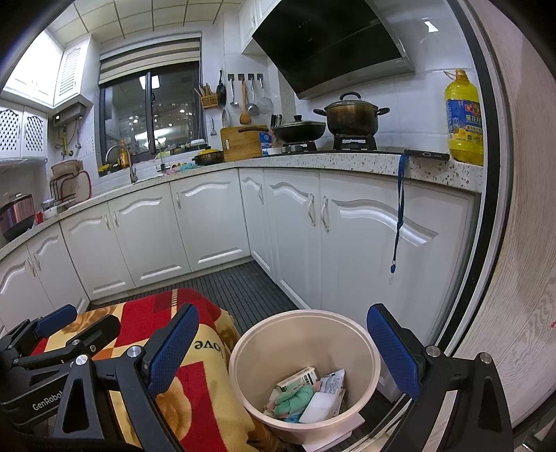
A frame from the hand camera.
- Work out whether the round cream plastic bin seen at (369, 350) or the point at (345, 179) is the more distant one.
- The point at (345, 179)
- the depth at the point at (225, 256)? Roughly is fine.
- ~153 centimeters
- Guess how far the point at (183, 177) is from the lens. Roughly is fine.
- ~122 centimeters
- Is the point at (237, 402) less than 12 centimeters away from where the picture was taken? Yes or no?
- No
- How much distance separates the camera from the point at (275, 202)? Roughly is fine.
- ~95 centimeters
